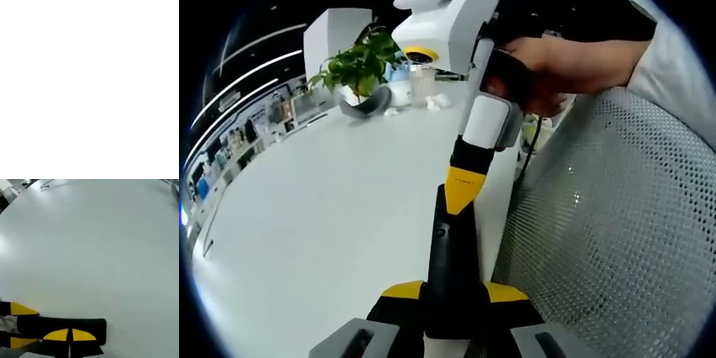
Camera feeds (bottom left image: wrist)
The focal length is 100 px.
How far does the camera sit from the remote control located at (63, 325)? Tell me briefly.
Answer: Roughly 11.1cm from the viewpoint.
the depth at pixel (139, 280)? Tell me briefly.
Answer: I'd estimate 13.7cm.
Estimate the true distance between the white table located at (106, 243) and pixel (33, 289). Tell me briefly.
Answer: About 15.3cm apart.
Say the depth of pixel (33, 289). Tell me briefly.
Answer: Depth: 16.0cm.
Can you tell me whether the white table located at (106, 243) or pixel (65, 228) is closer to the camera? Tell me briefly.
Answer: The white table located at (106, 243) is in front.
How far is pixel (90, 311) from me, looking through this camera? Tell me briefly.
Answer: Looks like 13.1cm.
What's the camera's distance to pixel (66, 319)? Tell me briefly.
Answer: Roughly 11.8cm.
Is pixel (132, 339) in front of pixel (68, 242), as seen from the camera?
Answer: Yes.
